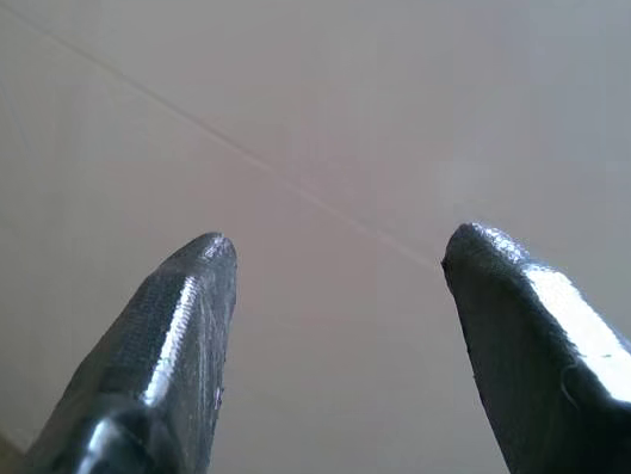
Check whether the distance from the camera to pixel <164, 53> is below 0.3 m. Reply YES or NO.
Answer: NO
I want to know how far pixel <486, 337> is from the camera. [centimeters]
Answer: Maybe 8.3 cm.
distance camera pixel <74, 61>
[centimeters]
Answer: About 43.2 cm.
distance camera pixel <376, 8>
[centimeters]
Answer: 31.7 cm, roughly.
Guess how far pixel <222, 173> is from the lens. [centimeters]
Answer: Its depth is about 42.5 cm.
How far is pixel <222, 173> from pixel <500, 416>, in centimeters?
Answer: Roughly 37.3 cm.
